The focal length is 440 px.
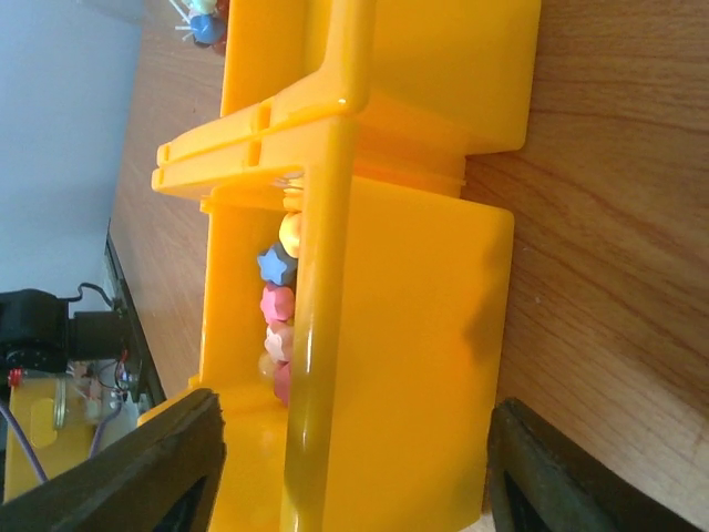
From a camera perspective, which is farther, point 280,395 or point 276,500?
point 280,395

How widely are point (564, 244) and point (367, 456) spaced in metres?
0.080

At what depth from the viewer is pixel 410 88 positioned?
0.104 metres

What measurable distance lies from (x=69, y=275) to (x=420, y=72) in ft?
2.855

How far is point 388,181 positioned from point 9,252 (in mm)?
832

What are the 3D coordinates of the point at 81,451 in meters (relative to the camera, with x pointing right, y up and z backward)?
(-0.448, -0.305, -0.703)

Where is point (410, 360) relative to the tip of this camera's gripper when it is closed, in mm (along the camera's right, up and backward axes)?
(13, 10, -15)

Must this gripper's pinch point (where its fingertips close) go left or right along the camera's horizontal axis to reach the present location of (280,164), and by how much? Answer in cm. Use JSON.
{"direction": "left", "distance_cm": 1.8}

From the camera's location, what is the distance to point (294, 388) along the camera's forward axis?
0.089 metres

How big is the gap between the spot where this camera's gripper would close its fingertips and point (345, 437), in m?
0.006

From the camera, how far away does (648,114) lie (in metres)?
0.110

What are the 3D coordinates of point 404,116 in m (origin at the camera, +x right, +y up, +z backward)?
(0.013, 0.038, -0.110)

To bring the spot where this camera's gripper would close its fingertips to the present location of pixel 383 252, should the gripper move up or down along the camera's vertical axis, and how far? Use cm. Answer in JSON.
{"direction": "up", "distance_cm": 3.7}

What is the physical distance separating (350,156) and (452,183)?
0.072 meters

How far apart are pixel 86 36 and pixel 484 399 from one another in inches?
30.61

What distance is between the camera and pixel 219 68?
362mm

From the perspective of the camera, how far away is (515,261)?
5.41 inches

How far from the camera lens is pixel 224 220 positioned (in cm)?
22.9

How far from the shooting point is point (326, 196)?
84 millimetres

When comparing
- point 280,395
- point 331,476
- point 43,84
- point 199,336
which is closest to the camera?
point 331,476

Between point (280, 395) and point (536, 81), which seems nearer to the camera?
point (536, 81)

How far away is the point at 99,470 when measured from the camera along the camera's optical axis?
0.209 feet

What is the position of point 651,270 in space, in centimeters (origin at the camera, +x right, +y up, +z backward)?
(7.4, -0.1, -10.7)

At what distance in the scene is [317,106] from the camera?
88 millimetres

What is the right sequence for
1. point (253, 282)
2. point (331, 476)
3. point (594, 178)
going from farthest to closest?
1. point (253, 282)
2. point (594, 178)
3. point (331, 476)

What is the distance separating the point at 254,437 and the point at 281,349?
4.8 cm
